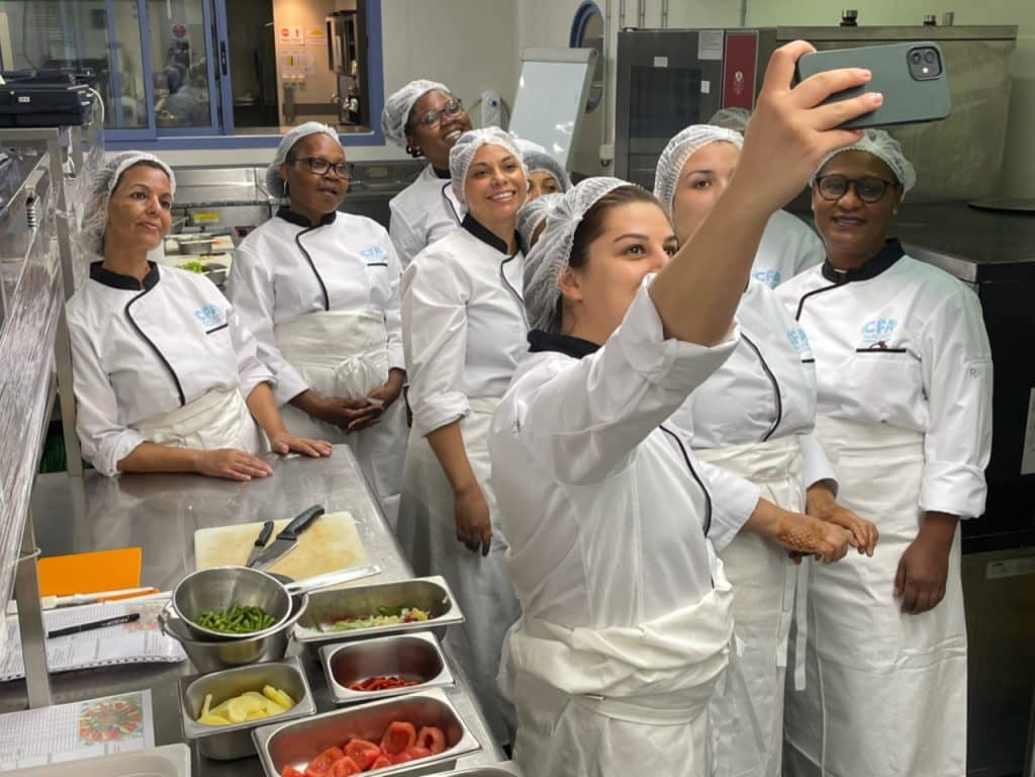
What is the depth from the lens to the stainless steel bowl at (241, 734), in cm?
134.8
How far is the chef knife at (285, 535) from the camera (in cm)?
189.4
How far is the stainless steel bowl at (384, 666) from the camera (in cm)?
147.8
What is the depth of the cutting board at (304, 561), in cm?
189.9
